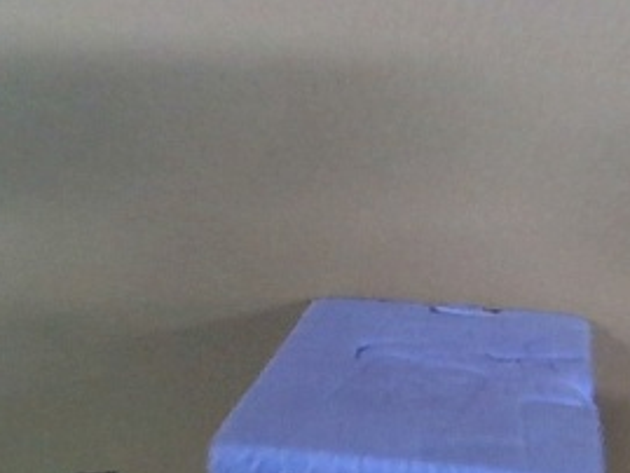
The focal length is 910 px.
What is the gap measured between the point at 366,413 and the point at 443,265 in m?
0.050

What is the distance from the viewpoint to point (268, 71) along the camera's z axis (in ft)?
0.628

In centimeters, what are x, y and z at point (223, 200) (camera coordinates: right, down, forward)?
(-1.9, -0.8, 20.3)

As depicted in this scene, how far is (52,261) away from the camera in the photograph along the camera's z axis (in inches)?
8.59

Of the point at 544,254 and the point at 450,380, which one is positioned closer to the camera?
the point at 450,380

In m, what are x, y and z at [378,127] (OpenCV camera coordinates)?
(0.013, -0.023, 0.188)

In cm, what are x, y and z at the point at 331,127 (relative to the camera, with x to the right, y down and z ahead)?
(0.4, -2.3, 19.1)

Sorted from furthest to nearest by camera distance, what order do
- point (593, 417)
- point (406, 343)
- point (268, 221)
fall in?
point (268, 221) → point (406, 343) → point (593, 417)

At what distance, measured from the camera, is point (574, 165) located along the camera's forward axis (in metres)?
0.180

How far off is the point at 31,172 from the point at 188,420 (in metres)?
0.067

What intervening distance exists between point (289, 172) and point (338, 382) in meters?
0.053

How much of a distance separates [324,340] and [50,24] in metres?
0.091

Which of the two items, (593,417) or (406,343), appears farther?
(406,343)

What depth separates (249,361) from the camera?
212 millimetres

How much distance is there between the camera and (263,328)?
20.9 centimetres

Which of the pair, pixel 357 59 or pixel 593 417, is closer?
pixel 593 417

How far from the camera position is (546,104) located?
0.178 metres

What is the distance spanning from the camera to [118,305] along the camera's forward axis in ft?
0.712

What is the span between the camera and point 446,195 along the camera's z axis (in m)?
0.189

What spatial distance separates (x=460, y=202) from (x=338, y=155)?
2.8cm

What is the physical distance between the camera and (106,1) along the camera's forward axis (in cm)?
19.6

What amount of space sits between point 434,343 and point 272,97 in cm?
6.1

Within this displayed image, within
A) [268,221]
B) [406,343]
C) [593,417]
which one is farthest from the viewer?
[268,221]
